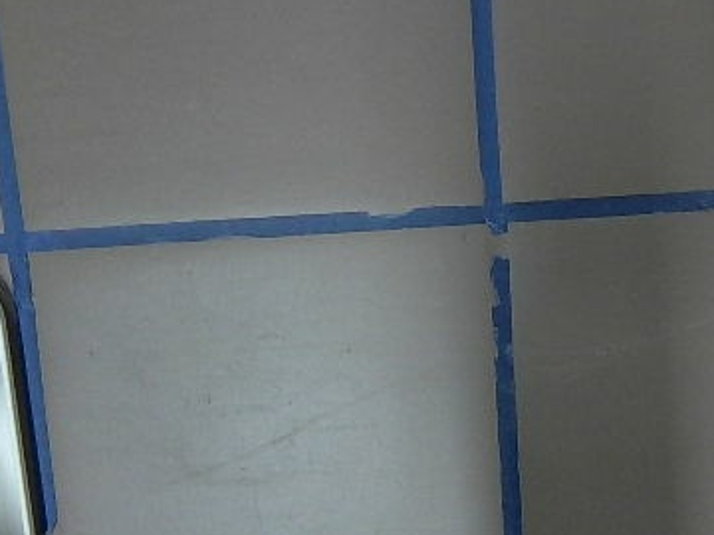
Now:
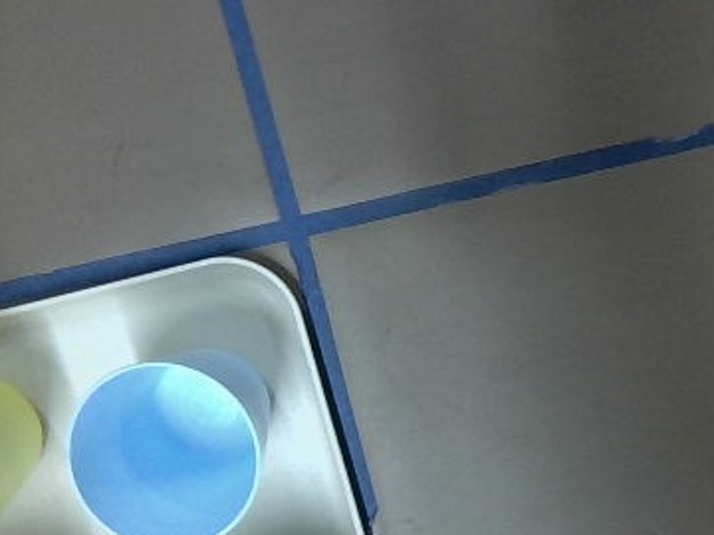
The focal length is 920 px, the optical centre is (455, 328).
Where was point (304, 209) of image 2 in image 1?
[28, 226]
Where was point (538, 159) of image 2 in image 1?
[254, 216]
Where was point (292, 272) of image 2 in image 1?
[7, 283]
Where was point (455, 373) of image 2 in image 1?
[149, 403]
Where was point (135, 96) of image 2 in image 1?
out of view
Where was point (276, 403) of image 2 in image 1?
out of view
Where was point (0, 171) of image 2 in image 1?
out of view
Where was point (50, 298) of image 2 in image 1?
out of view
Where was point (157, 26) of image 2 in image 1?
out of view
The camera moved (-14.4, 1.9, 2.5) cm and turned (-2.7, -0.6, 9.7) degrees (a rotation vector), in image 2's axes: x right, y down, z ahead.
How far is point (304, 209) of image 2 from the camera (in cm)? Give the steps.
In image 1: (28, 226)
Lens distortion: small
Corrected for the turn = (28, 226) rotated by (2.7, 0.6, -9.7) degrees = (23, 255)
Shift in x = 23 - 304 = -281 px
Pixels from centre = 23 - 455 = -432 px
Depth = (focal length · move right - pixels from centre · move ahead) / shift = (920 · (-14.4) - (-432) · 2.5) / (-281) = (-13248 - (-1080)) / (-281) = -12168 / (-281) = 43.3 cm
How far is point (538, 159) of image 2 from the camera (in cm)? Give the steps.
In image 1: (254, 216)
Lens distortion: small
Corrected for the turn = (254, 216) rotated by (2.7, 0.6, -9.7) degrees = (243, 207)
Shift in x = 243 - 538 = -295 px
Pixels from centre = 243 - 455 = -212 px
Depth = (focal length · move right - pixels from centre · move ahead) / shift = (920 · (-14.4) - (-212) · 2.5) / (-295) = (-13248 - (-530)) / (-295) = -12718 / (-295) = 43.1 cm
